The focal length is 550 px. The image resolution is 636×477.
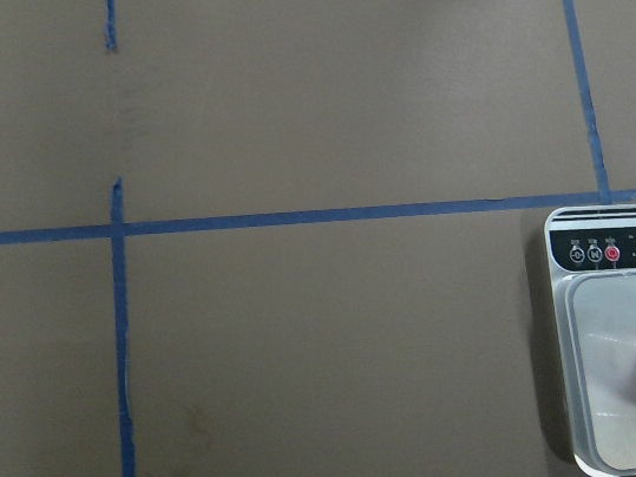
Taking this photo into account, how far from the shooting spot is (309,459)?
16.21 inches

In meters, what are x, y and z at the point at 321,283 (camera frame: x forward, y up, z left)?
(0.436, -0.036, -0.003)

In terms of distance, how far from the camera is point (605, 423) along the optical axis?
39.8 centimetres

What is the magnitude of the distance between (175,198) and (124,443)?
18.9cm

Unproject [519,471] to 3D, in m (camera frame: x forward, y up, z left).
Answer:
(0.421, -0.181, -0.156)

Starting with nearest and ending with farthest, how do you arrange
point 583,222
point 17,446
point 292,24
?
point 17,446 → point 583,222 → point 292,24

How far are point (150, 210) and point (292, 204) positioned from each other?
11.2 centimetres

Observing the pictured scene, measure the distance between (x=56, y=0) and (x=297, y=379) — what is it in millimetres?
371

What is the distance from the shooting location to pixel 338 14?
47.7 cm

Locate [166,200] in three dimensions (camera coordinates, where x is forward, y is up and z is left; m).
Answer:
(0.439, 0.031, 0.120)

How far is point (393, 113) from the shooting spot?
46.5 cm

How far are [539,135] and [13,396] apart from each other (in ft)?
1.536

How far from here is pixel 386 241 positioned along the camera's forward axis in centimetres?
44.5

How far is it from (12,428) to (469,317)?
356mm

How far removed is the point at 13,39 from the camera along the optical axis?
0.454 metres

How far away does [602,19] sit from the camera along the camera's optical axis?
1.625ft

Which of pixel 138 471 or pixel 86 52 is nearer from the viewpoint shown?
pixel 138 471

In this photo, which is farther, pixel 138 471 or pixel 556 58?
pixel 556 58

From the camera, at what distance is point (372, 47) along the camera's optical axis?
47.4cm

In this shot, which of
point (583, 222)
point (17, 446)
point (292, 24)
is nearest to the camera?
point (17, 446)

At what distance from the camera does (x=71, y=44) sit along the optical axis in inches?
17.97

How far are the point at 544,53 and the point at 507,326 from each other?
24.2 cm
